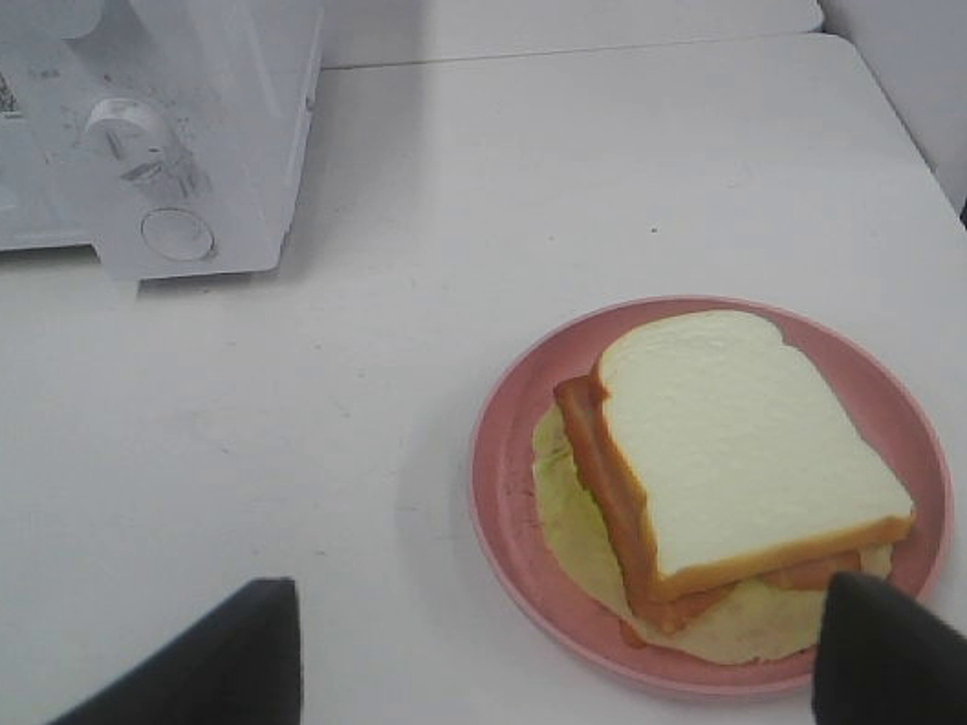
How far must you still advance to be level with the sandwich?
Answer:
About 23.1 centimeters.
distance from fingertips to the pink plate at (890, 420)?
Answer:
About 33.7 centimeters.
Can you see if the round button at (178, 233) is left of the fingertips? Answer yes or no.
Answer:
Yes.
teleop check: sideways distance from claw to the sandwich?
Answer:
Right by 6.8 centimeters.
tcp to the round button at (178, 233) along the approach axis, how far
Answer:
About 39.3 centimeters.
